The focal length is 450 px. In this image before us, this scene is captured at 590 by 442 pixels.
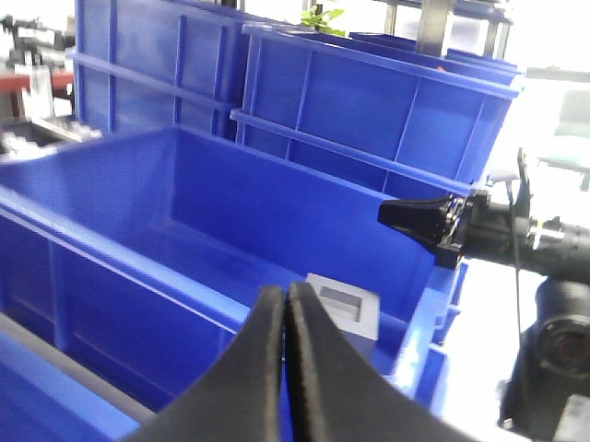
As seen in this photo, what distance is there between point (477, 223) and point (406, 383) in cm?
18.7

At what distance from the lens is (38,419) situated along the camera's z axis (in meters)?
0.273

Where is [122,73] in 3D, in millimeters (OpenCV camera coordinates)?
(-357, -287, 1018)

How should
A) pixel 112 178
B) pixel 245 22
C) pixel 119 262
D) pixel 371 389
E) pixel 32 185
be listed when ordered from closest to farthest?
pixel 371 389, pixel 119 262, pixel 32 185, pixel 112 178, pixel 245 22

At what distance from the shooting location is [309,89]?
79.0 cm

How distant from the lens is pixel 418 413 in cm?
6.6

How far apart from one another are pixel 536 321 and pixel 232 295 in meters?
0.368

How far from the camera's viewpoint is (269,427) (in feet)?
0.200

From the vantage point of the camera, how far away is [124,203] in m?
0.689

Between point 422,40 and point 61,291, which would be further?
point 422,40

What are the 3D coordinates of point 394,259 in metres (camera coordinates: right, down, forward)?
(0.151, 0.078, 0.623)

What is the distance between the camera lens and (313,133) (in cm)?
81.1

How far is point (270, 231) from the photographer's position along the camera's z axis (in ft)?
2.321

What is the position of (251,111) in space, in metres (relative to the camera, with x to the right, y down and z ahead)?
(-0.060, -0.170, 0.858)

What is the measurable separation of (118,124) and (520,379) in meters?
0.966

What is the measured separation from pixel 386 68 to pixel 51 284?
55.3cm

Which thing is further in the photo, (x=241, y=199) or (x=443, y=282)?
(x=241, y=199)

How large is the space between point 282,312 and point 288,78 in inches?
29.07

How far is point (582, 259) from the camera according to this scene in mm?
399

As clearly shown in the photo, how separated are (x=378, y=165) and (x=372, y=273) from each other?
202mm

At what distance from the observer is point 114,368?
438mm

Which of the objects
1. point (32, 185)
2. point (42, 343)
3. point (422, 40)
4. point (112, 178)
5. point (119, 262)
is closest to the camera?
point (119, 262)

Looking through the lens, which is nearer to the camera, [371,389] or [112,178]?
[371,389]
